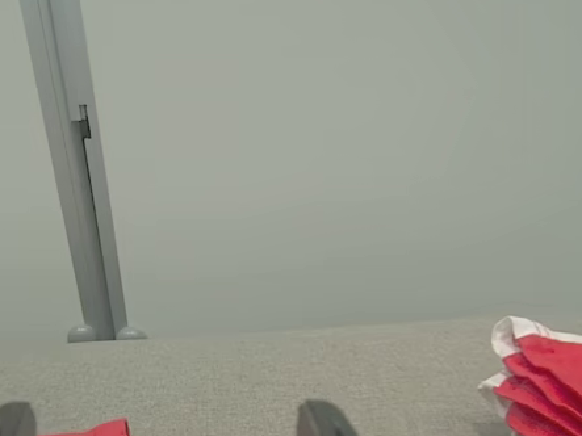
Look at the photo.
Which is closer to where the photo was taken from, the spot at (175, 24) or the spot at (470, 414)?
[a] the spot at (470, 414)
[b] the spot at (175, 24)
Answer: a
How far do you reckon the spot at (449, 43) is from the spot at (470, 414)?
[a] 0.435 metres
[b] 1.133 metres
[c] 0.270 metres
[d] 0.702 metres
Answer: a
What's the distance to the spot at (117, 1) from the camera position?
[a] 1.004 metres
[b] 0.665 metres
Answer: b
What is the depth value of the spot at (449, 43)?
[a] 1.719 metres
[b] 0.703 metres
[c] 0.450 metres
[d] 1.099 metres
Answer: b
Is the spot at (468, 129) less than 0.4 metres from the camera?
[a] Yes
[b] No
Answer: b
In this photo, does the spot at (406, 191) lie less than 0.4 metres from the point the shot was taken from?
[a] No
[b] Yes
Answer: a
